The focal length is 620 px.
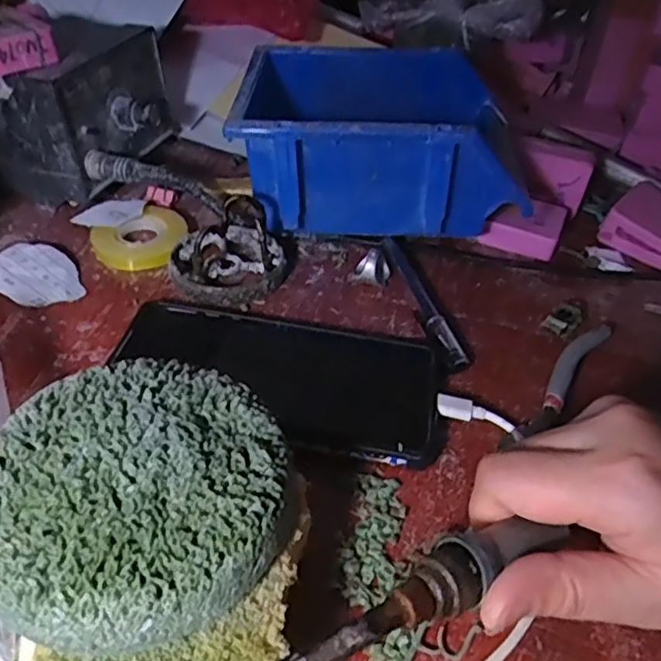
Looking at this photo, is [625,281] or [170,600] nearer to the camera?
[170,600]

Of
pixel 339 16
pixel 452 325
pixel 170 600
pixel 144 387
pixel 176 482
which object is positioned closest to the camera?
pixel 170 600

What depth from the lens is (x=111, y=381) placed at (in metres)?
0.232

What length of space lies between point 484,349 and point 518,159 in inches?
6.21

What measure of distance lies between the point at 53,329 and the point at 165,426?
0.517 feet

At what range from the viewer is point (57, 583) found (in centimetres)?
17.3

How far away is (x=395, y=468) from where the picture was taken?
28.2cm

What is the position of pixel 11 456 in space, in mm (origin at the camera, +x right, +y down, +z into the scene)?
(-106, 42, 205)

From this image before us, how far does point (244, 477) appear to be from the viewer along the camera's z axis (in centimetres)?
20.1

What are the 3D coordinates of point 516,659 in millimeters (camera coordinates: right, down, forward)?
(68, 121, 227)

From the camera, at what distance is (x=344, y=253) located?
0.395 meters

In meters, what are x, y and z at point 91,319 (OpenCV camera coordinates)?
(-0.133, -0.006, 0.343)

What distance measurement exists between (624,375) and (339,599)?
0.668 feet

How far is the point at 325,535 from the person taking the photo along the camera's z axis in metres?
0.251

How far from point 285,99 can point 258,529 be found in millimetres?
325

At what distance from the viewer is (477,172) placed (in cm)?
34.6

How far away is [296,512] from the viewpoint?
218 millimetres

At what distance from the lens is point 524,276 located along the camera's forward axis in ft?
1.303

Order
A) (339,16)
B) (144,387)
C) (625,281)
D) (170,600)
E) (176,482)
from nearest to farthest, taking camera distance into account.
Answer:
1. (170,600)
2. (176,482)
3. (144,387)
4. (625,281)
5. (339,16)

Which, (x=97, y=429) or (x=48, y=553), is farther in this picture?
(x=97, y=429)

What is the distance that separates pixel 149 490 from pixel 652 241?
0.355 metres

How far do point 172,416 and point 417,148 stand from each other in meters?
0.208
